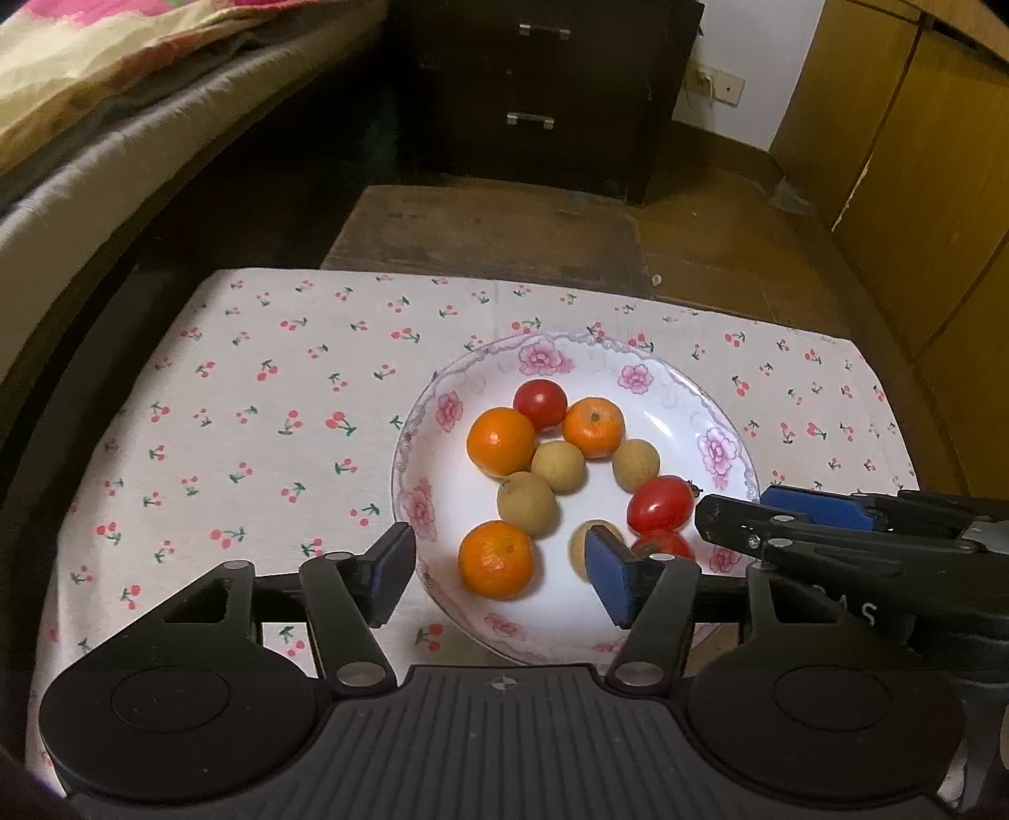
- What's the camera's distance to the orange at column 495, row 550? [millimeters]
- I'd say 193 mm.
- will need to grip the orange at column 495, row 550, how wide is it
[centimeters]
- Roughly 3.2 cm.
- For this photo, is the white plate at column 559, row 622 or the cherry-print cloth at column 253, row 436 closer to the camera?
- The nearer one is the white plate.
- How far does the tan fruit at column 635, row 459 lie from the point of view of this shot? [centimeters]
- Depth: 23.6 cm.
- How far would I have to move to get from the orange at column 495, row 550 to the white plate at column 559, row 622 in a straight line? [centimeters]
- About 4.9 cm, straight-line.
